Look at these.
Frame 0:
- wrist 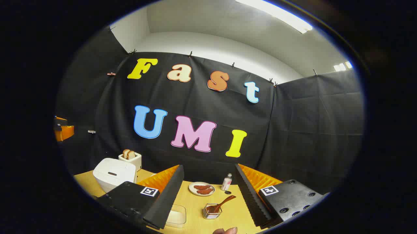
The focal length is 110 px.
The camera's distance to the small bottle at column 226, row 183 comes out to 63.8 cm.
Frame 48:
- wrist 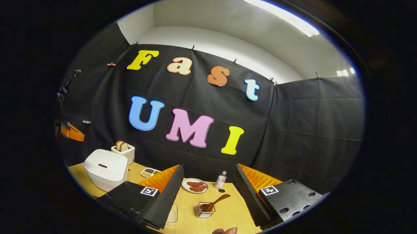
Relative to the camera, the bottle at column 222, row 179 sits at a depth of 63.6 cm.
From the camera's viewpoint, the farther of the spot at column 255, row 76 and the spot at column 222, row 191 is the spot at column 255, row 76.
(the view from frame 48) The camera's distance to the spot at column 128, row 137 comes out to 74.9 cm.
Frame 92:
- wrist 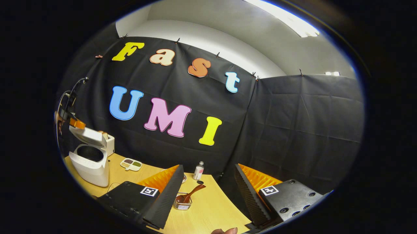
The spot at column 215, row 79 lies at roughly 102.4 cm from the camera.
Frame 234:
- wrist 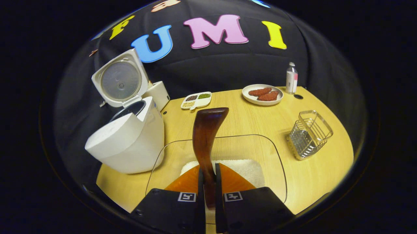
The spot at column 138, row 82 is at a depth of 31.7 cm.
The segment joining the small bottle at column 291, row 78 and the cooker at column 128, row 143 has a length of 66.3 cm.
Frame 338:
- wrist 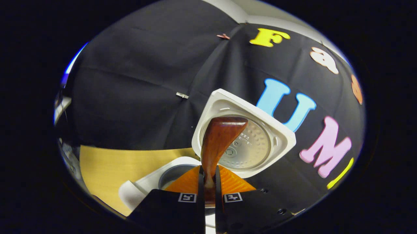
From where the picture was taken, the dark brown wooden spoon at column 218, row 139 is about 9.1 cm away.
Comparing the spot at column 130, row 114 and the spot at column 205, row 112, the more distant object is the spot at column 130, row 114.
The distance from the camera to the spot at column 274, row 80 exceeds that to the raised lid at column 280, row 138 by 32.5 cm.
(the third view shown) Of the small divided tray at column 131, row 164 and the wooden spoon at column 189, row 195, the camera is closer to the wooden spoon.
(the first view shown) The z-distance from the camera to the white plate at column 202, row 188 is 62.6 cm.
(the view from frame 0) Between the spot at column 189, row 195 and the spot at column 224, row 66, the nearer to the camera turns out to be the spot at column 189, row 195.
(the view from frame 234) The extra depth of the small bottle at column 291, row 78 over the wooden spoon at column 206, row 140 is 26.3 cm.
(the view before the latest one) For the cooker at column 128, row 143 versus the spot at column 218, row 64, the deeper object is the spot at column 218, row 64.
